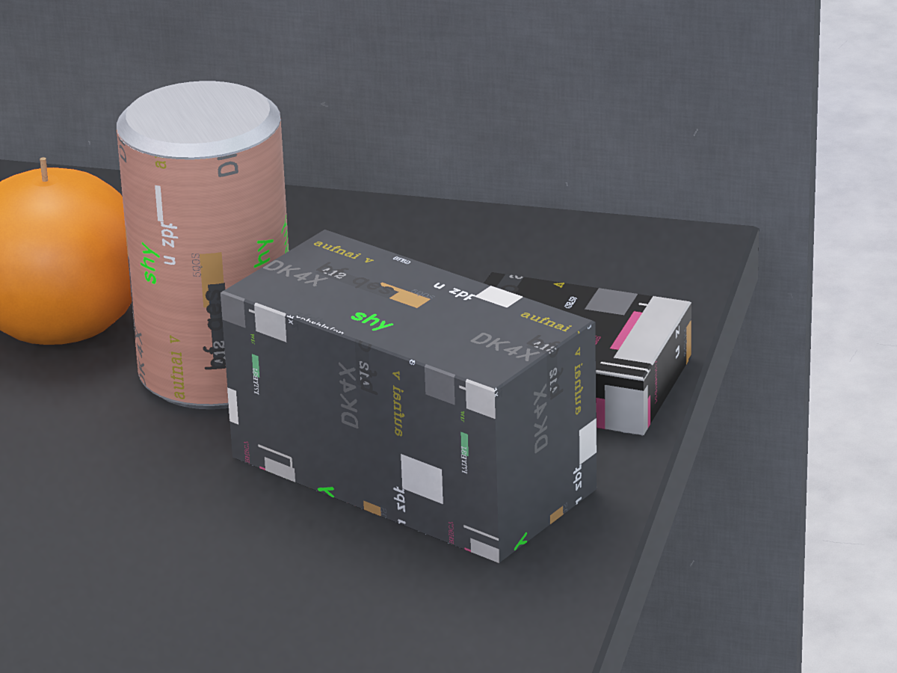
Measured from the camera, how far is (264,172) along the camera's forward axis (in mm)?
1305

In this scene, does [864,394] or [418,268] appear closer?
[418,268]

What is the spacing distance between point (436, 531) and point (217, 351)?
0.443 feet

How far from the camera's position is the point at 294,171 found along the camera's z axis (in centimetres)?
162.8

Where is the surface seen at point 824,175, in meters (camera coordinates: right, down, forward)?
(0.373, -0.160, 3.241)

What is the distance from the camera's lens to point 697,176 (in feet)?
5.164

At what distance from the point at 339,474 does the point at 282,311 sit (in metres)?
0.069

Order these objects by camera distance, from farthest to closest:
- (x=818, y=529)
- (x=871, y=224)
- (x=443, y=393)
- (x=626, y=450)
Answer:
1. (x=871, y=224)
2. (x=818, y=529)
3. (x=626, y=450)
4. (x=443, y=393)

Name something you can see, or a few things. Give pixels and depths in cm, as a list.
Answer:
- can (196, 224): 130.1 cm

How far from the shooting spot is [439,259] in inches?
57.35

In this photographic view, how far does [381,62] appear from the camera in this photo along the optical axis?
158.6 cm

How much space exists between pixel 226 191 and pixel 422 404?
0.132 meters

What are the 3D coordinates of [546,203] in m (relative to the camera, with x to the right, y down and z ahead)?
(0.048, -0.065, 1.602)

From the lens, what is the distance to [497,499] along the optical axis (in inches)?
48.30

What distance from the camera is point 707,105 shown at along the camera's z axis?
5.099 feet

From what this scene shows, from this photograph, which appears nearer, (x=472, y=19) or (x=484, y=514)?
(x=484, y=514)

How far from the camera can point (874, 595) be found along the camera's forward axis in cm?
259.8

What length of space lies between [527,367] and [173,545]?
15.8 centimetres
